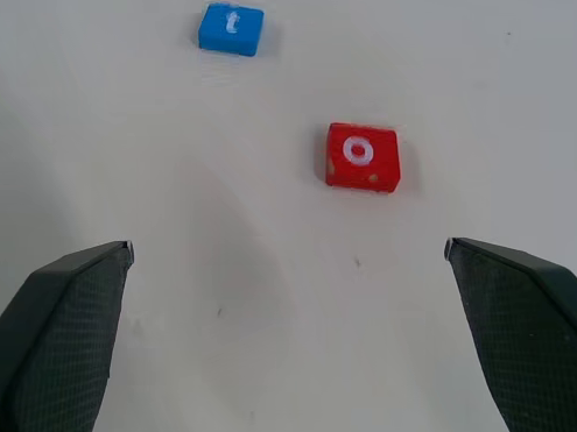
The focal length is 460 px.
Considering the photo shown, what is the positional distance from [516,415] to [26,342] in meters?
0.078

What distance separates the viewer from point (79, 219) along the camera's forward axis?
182 mm

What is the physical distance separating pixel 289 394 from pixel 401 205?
93 mm

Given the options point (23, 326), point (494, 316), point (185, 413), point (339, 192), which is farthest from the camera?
point (339, 192)

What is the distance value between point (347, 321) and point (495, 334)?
9.0 cm

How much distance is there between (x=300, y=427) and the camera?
15.3 centimetres

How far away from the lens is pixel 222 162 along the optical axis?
0.669ft

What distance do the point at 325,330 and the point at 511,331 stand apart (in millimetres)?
96

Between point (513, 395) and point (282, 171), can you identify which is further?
point (282, 171)

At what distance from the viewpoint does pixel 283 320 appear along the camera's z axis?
0.171m

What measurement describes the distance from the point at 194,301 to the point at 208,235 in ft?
0.092

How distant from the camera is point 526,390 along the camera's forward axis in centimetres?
7.6

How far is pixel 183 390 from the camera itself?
0.501ft

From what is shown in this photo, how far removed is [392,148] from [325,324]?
83mm

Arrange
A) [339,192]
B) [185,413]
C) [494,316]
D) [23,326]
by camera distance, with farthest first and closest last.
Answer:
[339,192]
[185,413]
[494,316]
[23,326]

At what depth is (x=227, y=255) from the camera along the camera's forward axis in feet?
0.597

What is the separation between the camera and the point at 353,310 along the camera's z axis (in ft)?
0.573

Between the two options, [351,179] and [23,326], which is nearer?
[23,326]

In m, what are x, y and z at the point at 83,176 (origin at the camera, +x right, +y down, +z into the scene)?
(-0.088, -0.017, 0.192)

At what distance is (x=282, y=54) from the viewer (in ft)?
0.795

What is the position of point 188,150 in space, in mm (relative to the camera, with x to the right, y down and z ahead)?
(-45, -29, 205)

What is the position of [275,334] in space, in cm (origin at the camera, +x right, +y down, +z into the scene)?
(-0.5, 4.3, 16.8)

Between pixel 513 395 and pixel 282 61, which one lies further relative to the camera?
pixel 282 61
